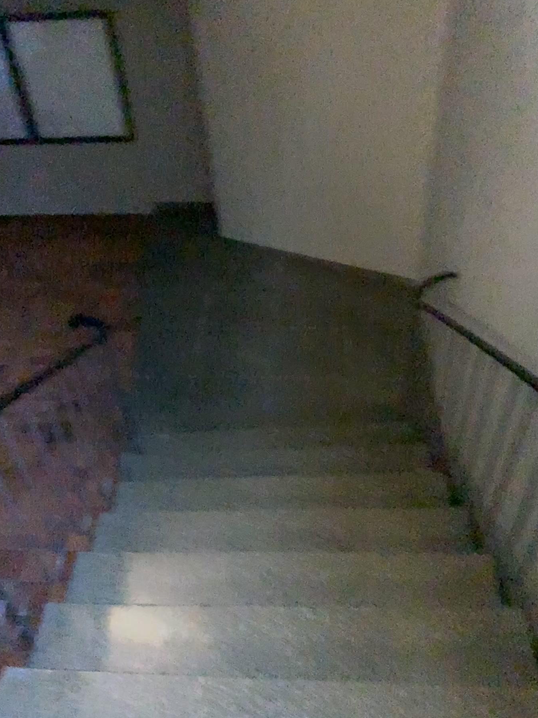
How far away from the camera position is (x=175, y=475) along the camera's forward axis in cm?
339

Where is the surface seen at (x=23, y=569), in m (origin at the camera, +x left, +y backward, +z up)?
(1.45, -3.78, -1.24)

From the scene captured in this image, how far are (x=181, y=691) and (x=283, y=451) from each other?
74.7 inches

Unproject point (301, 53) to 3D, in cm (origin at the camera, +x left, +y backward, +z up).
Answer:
(-24, -457, 220)

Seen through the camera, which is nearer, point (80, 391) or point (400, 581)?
point (400, 581)

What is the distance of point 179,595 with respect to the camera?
7.59 feet

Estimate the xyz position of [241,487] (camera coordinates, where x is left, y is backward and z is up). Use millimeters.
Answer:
(136, -3205, -647)

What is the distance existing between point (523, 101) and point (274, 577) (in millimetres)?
2260

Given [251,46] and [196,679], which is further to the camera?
[251,46]

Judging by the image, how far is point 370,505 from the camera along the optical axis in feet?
9.78

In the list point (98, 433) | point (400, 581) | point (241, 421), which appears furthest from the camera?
point (98, 433)

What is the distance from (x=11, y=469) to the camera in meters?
4.36

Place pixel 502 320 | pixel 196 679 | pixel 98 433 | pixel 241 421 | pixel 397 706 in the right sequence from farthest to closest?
pixel 98 433 > pixel 241 421 > pixel 502 320 > pixel 196 679 > pixel 397 706

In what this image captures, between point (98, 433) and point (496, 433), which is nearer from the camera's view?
point (496, 433)

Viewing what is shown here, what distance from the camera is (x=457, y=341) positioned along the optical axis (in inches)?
161

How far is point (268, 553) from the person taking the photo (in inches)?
101

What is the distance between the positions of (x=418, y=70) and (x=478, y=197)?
3.86 feet

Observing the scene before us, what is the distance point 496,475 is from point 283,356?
2.31 m

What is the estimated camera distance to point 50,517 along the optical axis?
4031 millimetres

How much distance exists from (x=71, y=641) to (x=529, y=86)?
277 centimetres

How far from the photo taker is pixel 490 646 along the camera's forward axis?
6.69ft

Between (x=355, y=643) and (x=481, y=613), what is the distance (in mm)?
487

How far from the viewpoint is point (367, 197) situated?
16.3 feet
